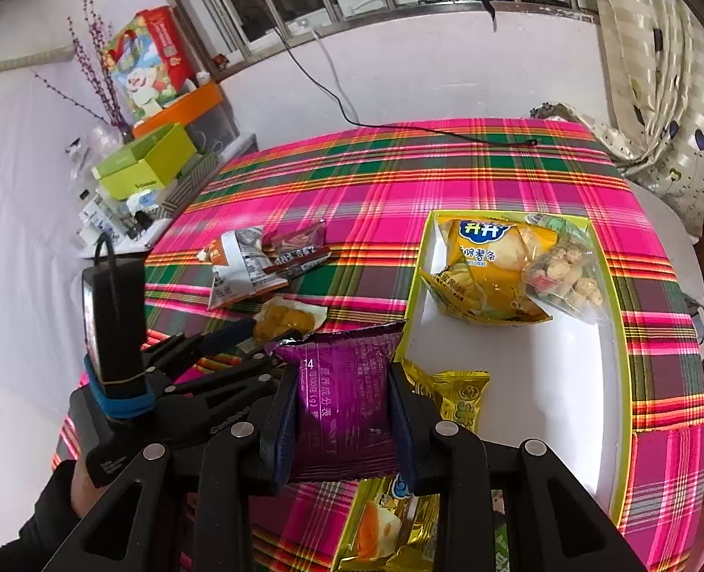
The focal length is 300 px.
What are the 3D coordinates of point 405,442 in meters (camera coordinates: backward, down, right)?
(-0.079, 0.046, 0.016)

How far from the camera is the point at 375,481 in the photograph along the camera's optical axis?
0.138 m

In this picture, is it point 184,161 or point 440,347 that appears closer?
point 440,347

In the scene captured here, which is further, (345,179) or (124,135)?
(124,135)

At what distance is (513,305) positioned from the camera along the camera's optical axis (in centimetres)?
16.0

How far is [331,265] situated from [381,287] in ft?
0.208

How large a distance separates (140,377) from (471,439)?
0.466ft

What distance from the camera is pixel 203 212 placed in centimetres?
49.8

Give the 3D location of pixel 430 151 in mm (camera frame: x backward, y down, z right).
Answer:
(-391, -194, 113)

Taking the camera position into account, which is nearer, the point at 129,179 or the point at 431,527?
the point at 431,527

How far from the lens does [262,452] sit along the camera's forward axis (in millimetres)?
70

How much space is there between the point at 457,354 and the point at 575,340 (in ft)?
0.304

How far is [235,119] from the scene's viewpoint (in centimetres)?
78.6

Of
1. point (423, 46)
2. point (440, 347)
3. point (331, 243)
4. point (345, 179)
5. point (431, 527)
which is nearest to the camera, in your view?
point (431, 527)

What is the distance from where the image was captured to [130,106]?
583 millimetres

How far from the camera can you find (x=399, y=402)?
9.3cm

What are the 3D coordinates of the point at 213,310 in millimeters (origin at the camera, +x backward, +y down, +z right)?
(-311, 27, -156)

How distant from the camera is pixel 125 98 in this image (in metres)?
0.631

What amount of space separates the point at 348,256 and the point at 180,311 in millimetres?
222

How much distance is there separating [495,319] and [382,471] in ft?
0.391

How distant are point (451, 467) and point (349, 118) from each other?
31.86 inches

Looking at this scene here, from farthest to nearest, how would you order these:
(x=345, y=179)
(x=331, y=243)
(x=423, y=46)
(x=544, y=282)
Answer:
(x=423, y=46) > (x=345, y=179) > (x=331, y=243) > (x=544, y=282)

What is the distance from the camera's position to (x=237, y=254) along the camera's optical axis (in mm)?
286
